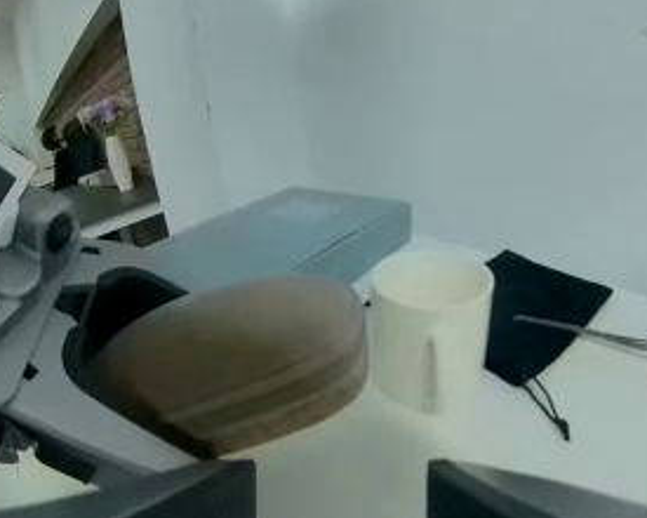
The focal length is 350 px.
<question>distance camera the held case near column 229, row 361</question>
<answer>5.1 in</answer>
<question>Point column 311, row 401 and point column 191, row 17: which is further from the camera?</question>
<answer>Point column 191, row 17</answer>
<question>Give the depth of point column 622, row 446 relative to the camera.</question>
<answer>7.1 in</answer>
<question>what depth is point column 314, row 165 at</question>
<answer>28.0 in</answer>
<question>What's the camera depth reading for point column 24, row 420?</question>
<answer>3.8 in</answer>
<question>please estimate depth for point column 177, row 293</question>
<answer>7.6 in</answer>
